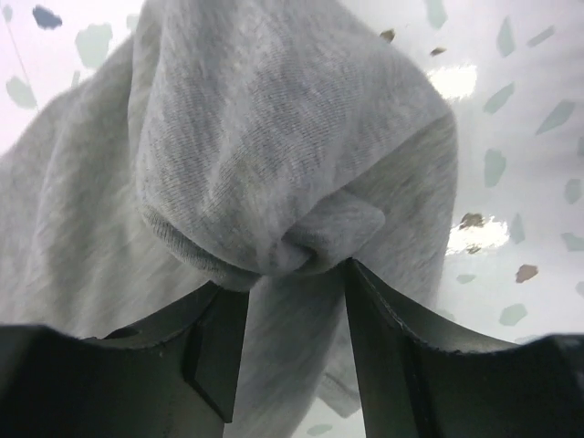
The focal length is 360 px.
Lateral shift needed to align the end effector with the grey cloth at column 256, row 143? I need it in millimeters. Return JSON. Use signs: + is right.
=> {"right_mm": -13}
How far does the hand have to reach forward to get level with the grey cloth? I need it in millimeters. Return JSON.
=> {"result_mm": 17}
